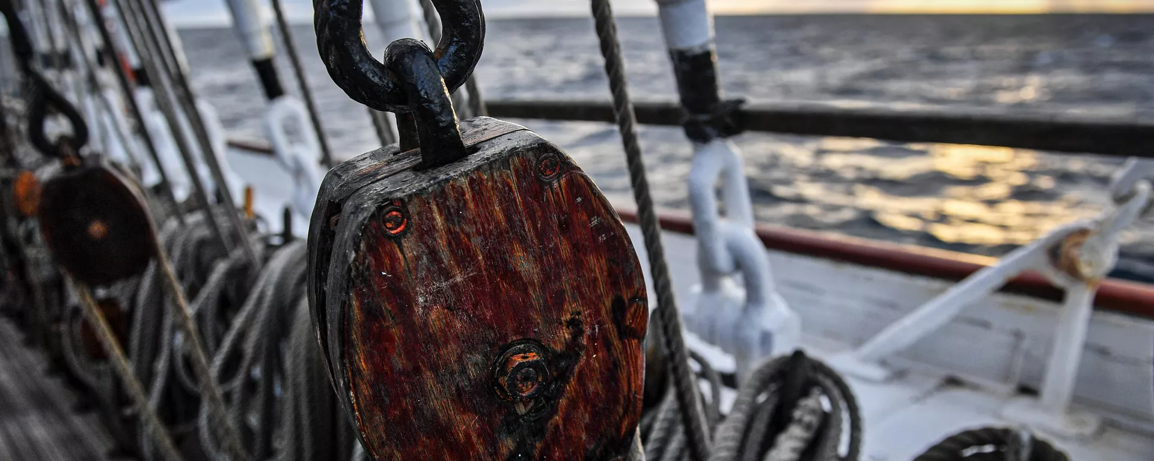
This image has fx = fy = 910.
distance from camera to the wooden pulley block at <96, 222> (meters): 1.36
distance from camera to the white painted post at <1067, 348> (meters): 1.91
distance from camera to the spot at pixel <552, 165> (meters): 0.61
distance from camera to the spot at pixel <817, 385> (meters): 1.19
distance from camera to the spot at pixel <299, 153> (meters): 2.49
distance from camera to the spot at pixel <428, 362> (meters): 0.62
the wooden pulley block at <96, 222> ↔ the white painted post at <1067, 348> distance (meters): 1.86
